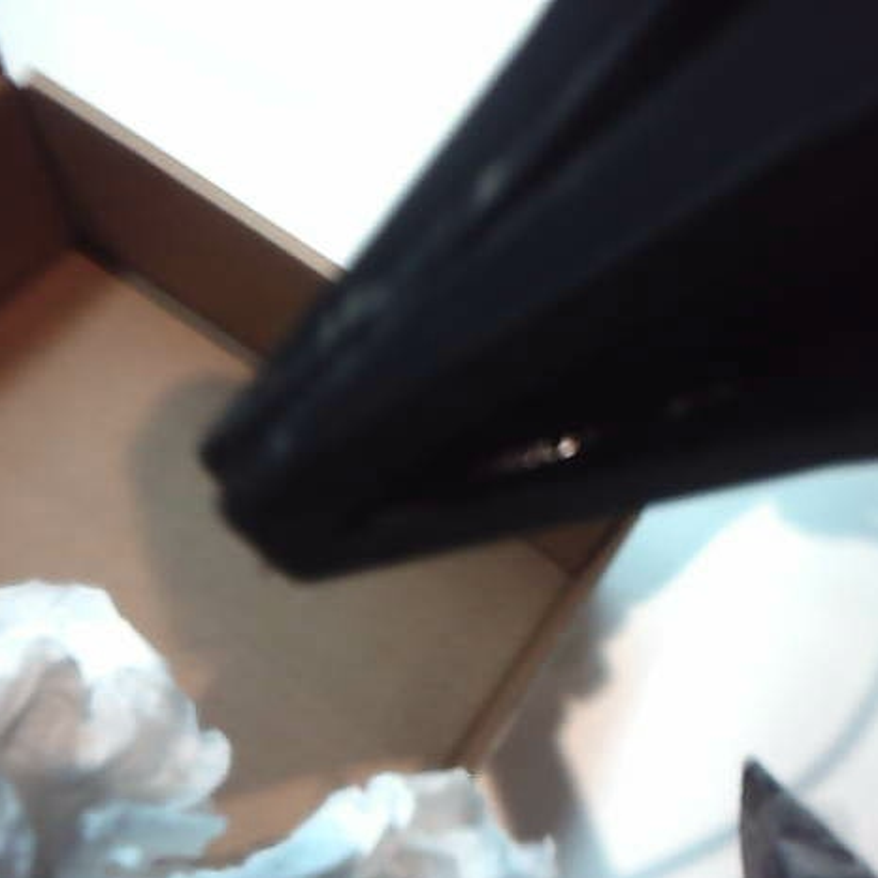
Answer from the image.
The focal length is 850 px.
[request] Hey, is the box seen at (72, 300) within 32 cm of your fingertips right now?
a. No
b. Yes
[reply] b. Yes
